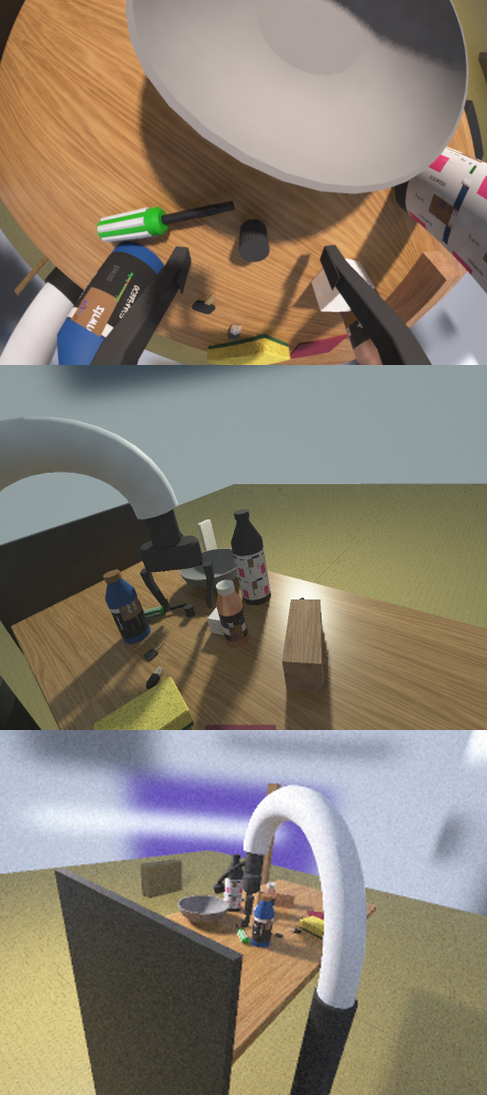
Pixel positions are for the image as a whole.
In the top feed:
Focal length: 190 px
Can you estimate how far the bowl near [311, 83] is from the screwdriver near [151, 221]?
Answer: 12.8 cm
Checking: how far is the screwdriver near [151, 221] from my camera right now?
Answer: 11.1 cm
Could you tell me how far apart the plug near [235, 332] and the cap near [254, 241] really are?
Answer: 16.4 cm
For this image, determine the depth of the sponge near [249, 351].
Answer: 18.8 cm
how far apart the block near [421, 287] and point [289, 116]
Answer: 26.2 cm
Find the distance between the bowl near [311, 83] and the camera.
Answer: 9.2 cm
